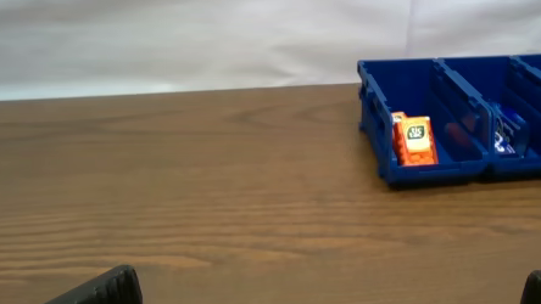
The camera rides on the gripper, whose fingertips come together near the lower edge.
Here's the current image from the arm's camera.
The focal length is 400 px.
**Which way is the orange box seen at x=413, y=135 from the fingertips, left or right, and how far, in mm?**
72 to the right

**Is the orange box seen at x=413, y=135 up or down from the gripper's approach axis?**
down

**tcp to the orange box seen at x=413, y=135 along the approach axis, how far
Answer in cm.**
29.8

